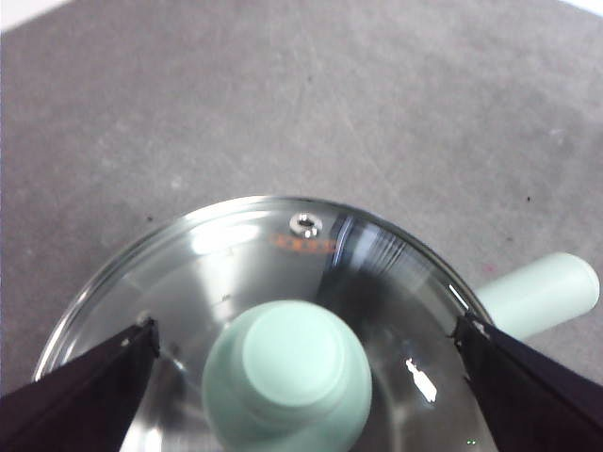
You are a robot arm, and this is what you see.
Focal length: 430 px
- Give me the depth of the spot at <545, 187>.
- Around 39.2 centimetres.
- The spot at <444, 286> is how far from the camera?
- 16.6 centimetres from the camera.
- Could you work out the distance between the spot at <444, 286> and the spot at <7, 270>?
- Just about 30.0 centimetres.
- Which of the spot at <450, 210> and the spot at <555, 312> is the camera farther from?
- The spot at <450, 210> is further.
